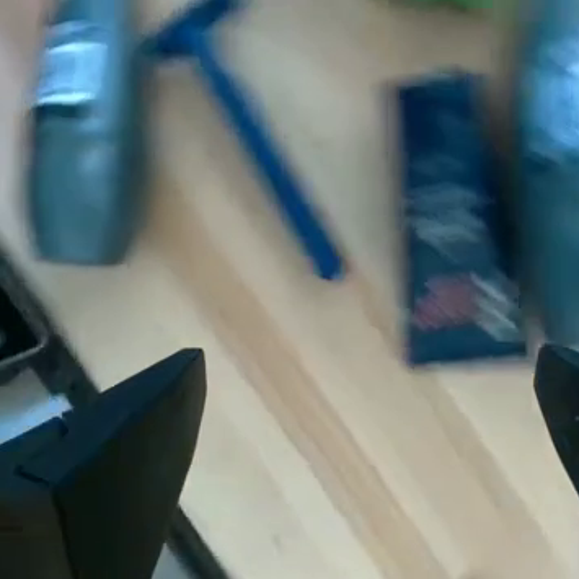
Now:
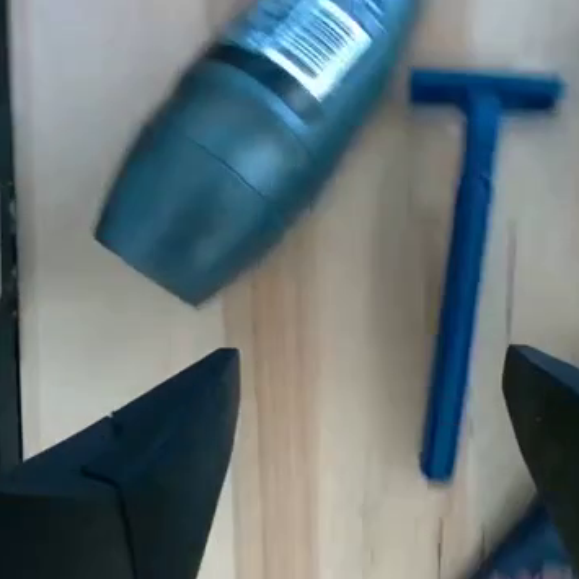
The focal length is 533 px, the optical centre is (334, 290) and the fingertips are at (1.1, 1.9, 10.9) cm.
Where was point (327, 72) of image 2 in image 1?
[95, 81]
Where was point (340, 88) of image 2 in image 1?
[108, 85]
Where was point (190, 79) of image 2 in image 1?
[34, 137]
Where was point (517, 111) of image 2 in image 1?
[211, 23]
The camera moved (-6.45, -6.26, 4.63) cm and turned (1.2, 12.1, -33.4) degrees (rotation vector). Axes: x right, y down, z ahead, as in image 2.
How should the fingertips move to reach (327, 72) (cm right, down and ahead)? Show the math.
Same point in image 1: (95, 81)
Lens distortion: small
With the camera's turn undone = (95, 81) rotated by (-1.2, -12.1, 33.4) degrees = (129, -64)
Parallax in x = 129 - 327 = -198 px
Pixels from centre = 129 - 334 = -205 px
Depth = (focal length × move right - pixels from centre × move ahead) / parallax = (533 × (-6.45) - (-205) × 4.63) / (-198) = (-3437.85 - (-949.15)) / (-198) = -2488.7 / (-198) = 12.6 cm
Right of the camera = (x - centre x) × depth / focal length = (327 - 334) × 12.6 / 533 = -0.2 cm
Down from the camera = (y - centre y) × depth / focal length = (72 - 290) × 12.6 / 533 = -5.2 cm
Offset = (right, down, depth) - fingertips = (-0.2, -5.2, 12.6) - (1.1, 1.9, 10.9) = (-1.3, -7.1, 1.7) cm
Between the fingers? no
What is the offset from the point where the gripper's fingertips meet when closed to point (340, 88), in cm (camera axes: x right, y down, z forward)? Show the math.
Same point in image 1: (108, 85)
Lens distortion: small
With the camera's turn undone = (108, 85) rotated by (-1.2, -12.1, 33.4) degrees = (139, -51)
Parallax in x = 139 - 340 = -201 px
Pixels from centre = 139 - 334 = -195 px
Depth = (focal length × move right - pixels from centre × move ahead) / parallax = (533 × (-6.45) - (-195) × 4.63) / (-201) = (-3437.85 - (-902.85)) / (-201) = -2535 / (-201) = 12.6 cm
Right of the camera = (x - centre x) × depth / focal length = (340 - 334) × 12.6 / 533 = 0.1 cm
Down from the camera = (y - centre y) × depth / focal length = (88 - 290) × 12.6 / 533 = -4.8 cm
Offset = (right, down, depth) - fingertips = (0.1, -4.8, 12.6) - (1.1, 1.9, 10.9) = (-1.0, -6.7, 1.7) cm
Between the fingers? no
